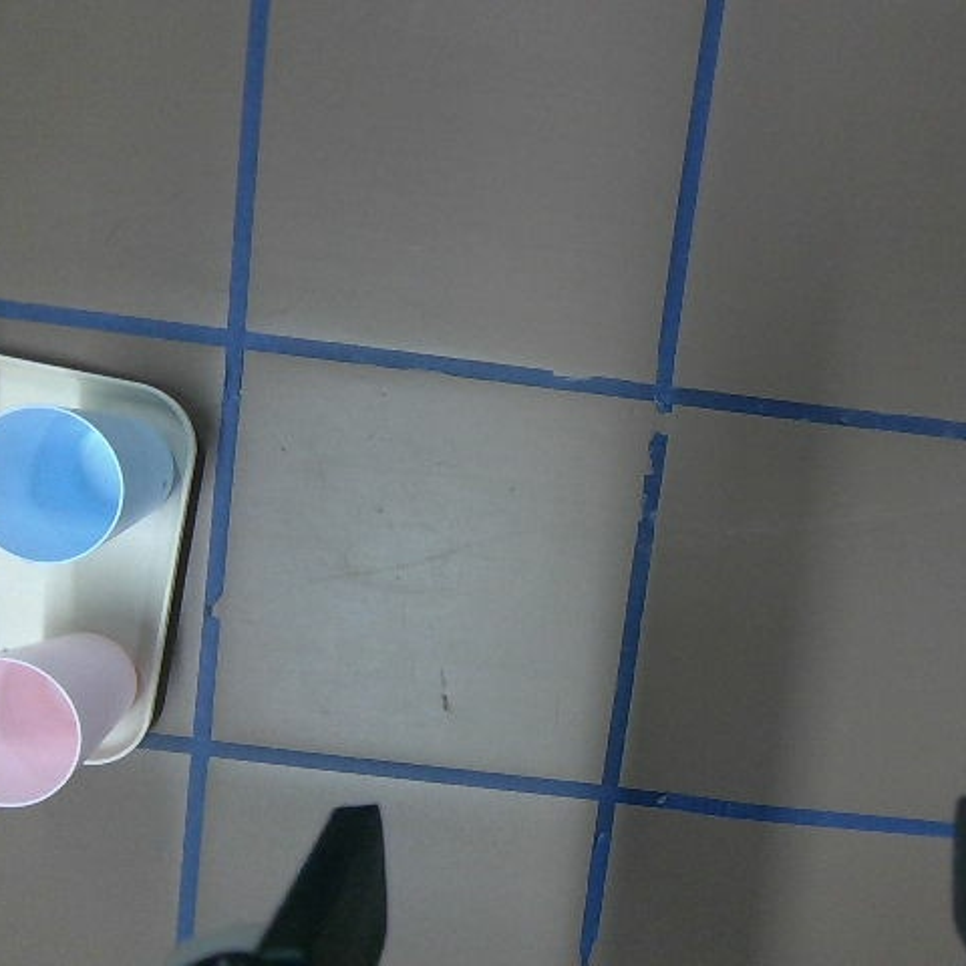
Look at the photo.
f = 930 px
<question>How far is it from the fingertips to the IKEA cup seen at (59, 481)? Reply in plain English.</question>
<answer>About 44.8 cm.</answer>
